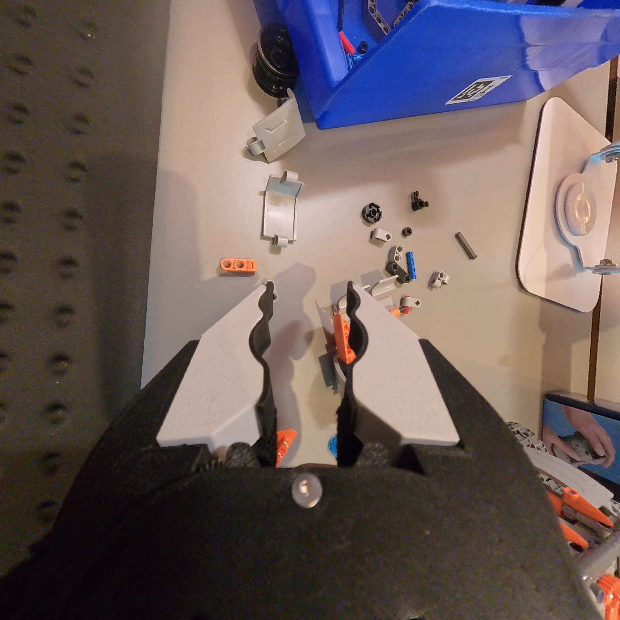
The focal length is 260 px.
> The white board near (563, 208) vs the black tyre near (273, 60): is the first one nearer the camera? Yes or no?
no
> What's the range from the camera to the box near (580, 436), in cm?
27.5 centimetres
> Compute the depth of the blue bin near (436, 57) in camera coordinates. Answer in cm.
13.9 centimetres
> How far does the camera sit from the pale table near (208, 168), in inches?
6.6 inches
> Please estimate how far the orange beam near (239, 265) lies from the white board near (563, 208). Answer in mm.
373 millimetres
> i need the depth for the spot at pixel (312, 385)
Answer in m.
0.199 metres
